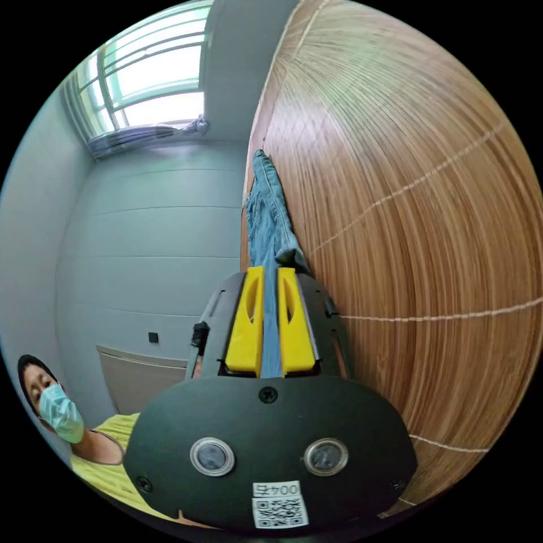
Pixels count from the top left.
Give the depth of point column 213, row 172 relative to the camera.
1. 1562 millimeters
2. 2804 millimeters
1. 1562 millimeters
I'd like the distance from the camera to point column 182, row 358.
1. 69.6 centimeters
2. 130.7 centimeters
2. 130.7 centimeters
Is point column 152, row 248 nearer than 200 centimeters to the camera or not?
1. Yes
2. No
1. Yes
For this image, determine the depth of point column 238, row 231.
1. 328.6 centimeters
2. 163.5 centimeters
2. 163.5 centimeters
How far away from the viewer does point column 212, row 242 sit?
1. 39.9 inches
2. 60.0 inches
2. 60.0 inches
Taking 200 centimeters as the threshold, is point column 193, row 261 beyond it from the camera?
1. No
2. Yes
1. No
